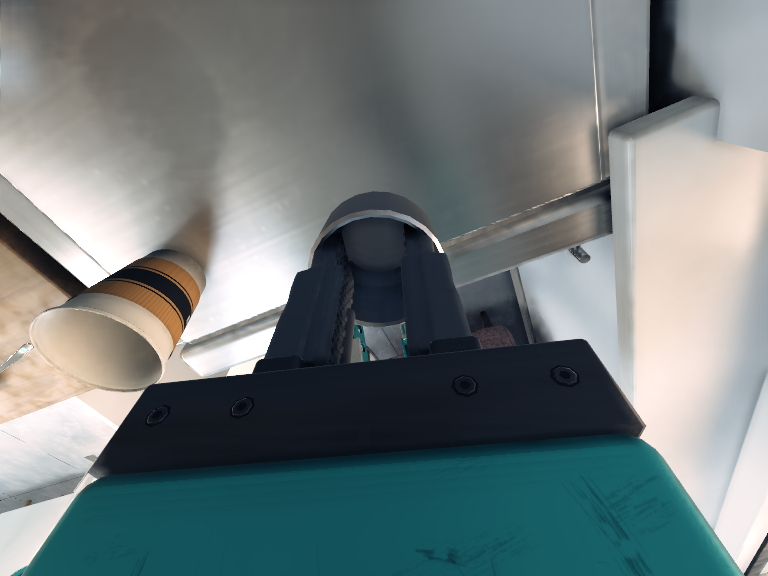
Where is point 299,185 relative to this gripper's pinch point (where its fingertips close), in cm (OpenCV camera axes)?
(-7.1, -7.4, 13.5)

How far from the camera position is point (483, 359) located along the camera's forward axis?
65mm

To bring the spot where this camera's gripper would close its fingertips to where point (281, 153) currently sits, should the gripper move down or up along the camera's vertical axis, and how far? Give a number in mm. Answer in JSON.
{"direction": "up", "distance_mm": 96}

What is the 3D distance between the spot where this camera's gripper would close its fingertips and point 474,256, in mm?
206

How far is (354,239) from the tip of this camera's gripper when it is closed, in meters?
0.024

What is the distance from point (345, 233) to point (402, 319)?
5.3 centimetres

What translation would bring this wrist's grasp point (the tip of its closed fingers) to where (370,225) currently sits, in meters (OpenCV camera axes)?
(-0.004, -0.016, 0.014)

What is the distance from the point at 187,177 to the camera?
0.283 metres

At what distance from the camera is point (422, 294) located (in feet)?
0.330

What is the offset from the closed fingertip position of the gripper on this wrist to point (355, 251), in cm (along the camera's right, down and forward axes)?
(-1.2, -0.4, 2.2)

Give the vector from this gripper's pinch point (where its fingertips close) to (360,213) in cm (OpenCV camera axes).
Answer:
(-0.6, -1.3, -2.7)

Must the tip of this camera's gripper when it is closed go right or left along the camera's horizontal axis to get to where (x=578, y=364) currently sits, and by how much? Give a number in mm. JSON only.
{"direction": "right", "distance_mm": 39}

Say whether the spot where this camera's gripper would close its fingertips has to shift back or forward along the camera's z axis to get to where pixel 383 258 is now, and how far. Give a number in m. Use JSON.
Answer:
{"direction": "forward", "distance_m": 0.024}

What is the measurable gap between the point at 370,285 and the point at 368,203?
0.056m

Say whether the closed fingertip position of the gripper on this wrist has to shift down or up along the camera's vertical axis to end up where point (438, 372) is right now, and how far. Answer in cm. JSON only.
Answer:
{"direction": "down", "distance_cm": 3.2}

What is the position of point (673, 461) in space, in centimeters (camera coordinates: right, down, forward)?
(44.7, 26.8, 50.5)

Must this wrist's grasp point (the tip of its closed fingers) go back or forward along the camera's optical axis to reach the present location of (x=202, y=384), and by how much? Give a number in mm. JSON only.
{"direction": "back", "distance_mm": 82}

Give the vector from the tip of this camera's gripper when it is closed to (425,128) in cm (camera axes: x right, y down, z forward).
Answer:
(3.6, -11.2, 11.0)

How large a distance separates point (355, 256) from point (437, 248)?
5.7cm

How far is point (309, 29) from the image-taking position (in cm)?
22.6
